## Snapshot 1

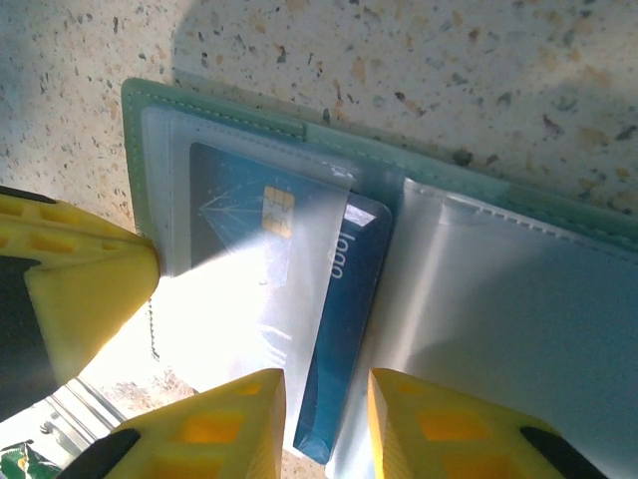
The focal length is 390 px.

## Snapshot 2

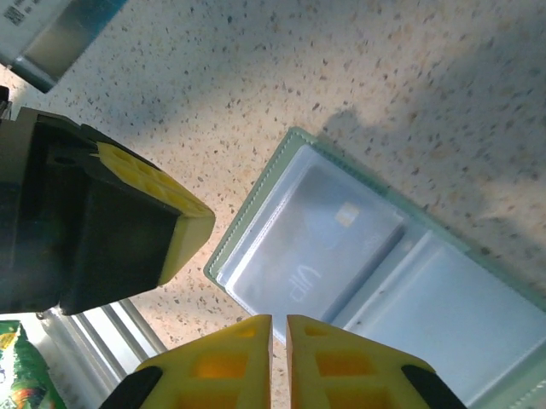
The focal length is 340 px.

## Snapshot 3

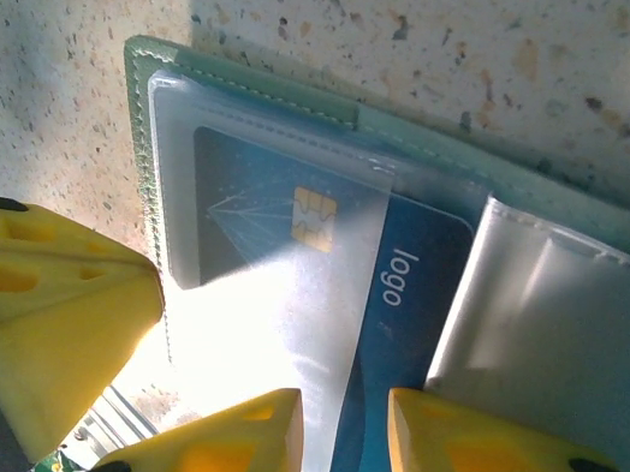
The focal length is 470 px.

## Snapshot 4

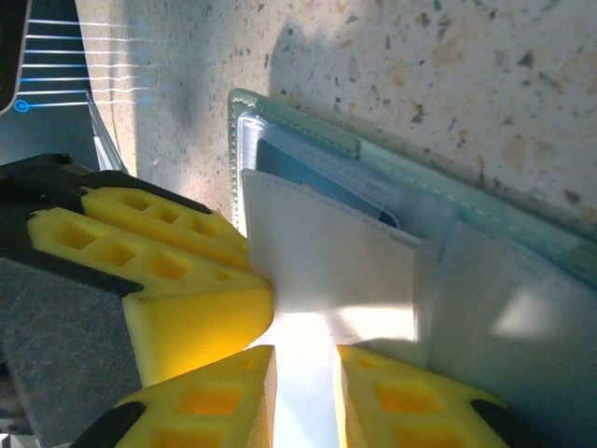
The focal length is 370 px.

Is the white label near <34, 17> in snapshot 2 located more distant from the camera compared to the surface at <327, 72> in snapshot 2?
no

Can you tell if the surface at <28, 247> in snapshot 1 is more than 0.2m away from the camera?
no

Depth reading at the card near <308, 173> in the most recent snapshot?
0.09m

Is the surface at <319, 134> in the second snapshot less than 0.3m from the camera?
yes

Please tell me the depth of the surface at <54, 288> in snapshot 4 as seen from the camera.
0.08m

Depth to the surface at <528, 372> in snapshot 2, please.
0.14m

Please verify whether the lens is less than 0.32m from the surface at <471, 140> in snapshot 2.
yes

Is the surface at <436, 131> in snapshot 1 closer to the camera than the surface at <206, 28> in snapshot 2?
yes

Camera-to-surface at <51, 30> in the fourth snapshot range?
0.48m

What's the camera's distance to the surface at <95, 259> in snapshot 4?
0.08m

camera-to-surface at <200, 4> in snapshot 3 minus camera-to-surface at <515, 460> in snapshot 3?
0.03m

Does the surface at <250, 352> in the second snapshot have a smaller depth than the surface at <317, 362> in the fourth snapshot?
yes

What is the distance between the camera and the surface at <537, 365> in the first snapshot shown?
0.08m

